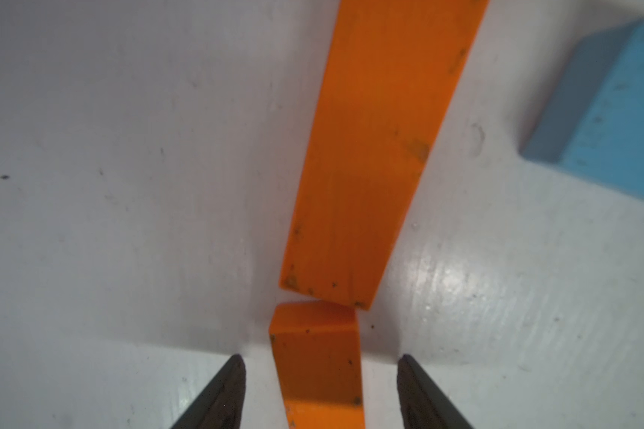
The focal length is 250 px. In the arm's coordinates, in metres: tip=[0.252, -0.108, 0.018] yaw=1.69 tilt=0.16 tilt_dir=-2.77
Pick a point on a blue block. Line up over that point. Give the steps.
Blue block: at (590, 138)
Going straight down, the gripper lands at: (310, 362)
Error right in the image ≈ 0.063 m
Error up in the image ≈ 0.076 m
Image right, in the arm's axes = (cos(yaw), sin(yaw)) = (cos(1.69), sin(1.69)) = (-0.119, 0.993)
Image up, in the arm's axes = (-sin(yaw), cos(yaw)) = (-0.993, -0.119)
Move = error right × image right + error up × image up = 0.063 × (-0.119, 0.993) + 0.076 × (-0.993, -0.119) = (-0.083, 0.054) m
Target = tip + move = (0.252, -0.108) + (-0.083, 0.054) = (0.169, -0.054) m
Length of the move = √((-0.083)² + 0.054²) = 0.099 m
Already lined up (within 0.02 m)? 0.099 ≥ 0.02, so no
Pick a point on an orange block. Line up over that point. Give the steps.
Orange block: at (407, 23)
Going straight down, the gripper lands at: (310, 362)
Error right in the image ≈ 0.022 m
Error up in the image ≈ 0.097 m
Image right, in the arm's axes = (cos(yaw), sin(yaw)) = (cos(1.69), sin(1.69)) = (-0.119, 0.993)
Image up, in the arm's axes = (-sin(yaw), cos(yaw)) = (-0.993, -0.119)
Move = error right × image right + error up × image up = 0.022 × (-0.119, 0.993) + 0.097 × (-0.993, -0.119) = (-0.099, 0.010) m
Target = tip + move = (0.252, -0.108) + (-0.099, 0.010) = (0.153, -0.098) m
Length of the move = √((-0.099)² + 0.010²) = 0.100 m
Already lined up (within 0.02 m)? 0.100 ≥ 0.02, so no
